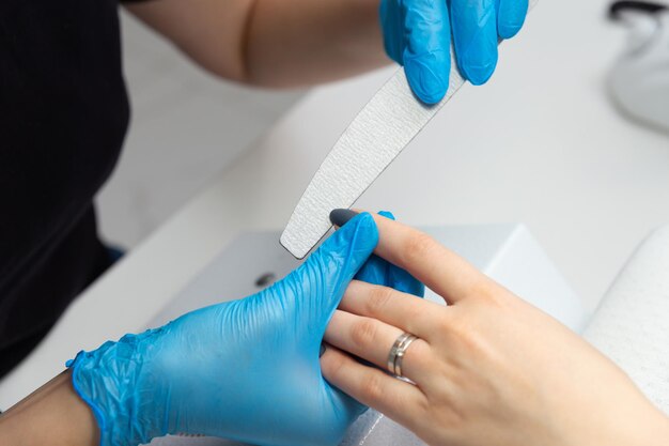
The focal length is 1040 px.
**Question:** How far back from the lens is the spot at pixel (x=57, y=8)?
A: 34.1 cm
B: 59.3 cm
**Answer:** B

**Question:** Need depth of the spot at pixel (x=464, y=282) from the camera.
A: 181.1 cm
B: 46.4 cm
C: 91.7 cm
**Answer:** B

**Question:** The ring band at (x=399, y=353): less than 60 cm from camera?
A: Yes
B: No
**Answer:** A

**Question:** What's the z-distance of the spot at pixel (x=372, y=36) from the camera?
A: 67.1 cm
B: 34.4 cm
C: 17.7 cm
**Answer:** A

